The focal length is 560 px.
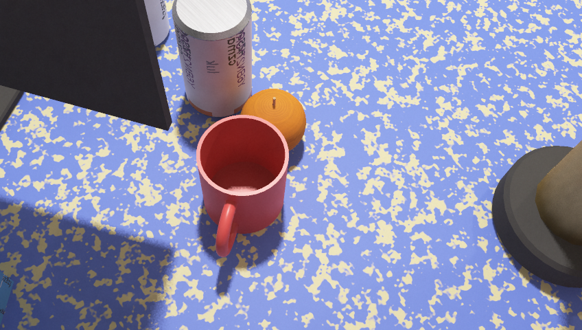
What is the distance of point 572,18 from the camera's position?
0.649 meters

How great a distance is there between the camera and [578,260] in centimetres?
47.2

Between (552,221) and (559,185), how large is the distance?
37mm

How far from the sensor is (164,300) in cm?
47.0

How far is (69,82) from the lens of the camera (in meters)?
0.380

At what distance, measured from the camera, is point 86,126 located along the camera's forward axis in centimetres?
54.4

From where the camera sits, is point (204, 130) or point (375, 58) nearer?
point (204, 130)

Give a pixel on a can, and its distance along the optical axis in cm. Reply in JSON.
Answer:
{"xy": [215, 53], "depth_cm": 46.8}

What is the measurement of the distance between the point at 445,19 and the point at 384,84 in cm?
12.0

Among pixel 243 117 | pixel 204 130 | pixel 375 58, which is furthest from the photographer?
pixel 375 58

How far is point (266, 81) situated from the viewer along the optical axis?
58.2 cm

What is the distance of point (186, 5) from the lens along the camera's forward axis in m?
0.463

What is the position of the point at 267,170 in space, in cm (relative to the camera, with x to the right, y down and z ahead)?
(-2.2, 0.5, 52.9)

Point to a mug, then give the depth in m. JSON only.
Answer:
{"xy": [241, 168], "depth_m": 0.528}

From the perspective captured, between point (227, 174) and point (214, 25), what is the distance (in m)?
0.140

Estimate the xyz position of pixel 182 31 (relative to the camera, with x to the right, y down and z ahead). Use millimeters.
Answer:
(-88, -108, 456)

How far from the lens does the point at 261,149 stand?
504 millimetres

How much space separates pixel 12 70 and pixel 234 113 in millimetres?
217

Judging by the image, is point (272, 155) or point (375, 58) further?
point (375, 58)
